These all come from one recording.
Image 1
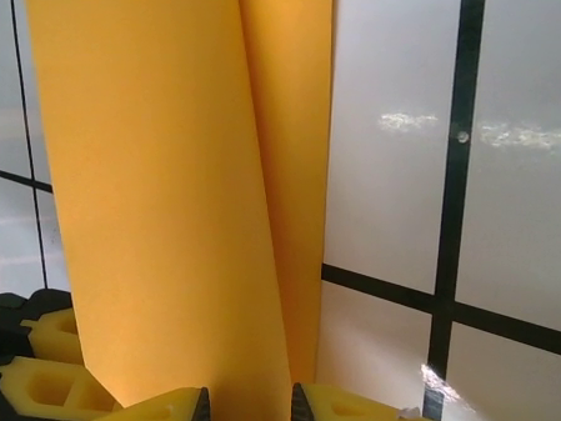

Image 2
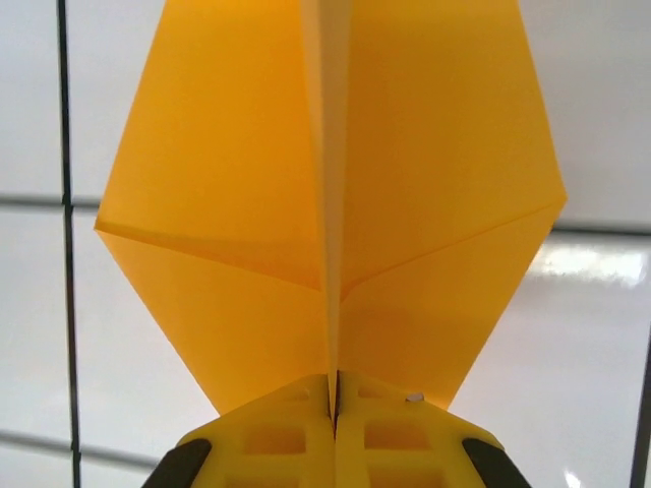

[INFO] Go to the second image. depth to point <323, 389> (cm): 8.1
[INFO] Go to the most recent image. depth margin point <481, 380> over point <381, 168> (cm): 2.3
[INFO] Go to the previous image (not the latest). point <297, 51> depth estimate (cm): 10.3
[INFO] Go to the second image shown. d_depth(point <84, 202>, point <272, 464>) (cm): 9.2
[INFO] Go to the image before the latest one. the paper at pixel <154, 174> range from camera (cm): 9.5
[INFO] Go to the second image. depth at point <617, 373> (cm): 11.9
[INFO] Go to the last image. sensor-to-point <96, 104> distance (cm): 14.4
